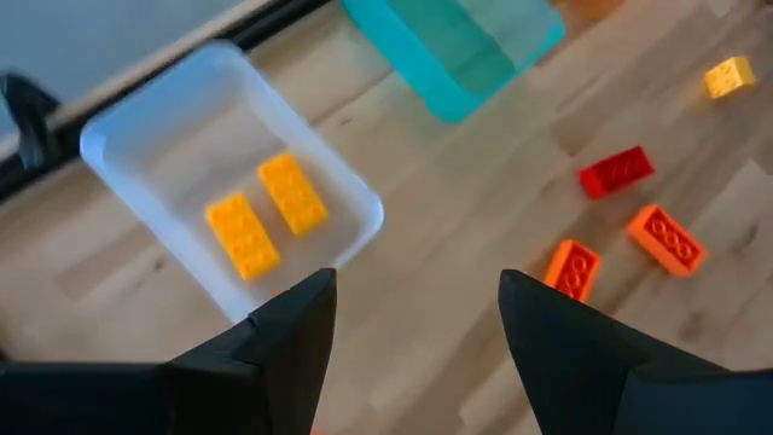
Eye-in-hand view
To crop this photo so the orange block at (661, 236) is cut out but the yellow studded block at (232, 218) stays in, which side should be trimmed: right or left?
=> right
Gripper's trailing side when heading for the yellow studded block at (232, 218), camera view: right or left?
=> right
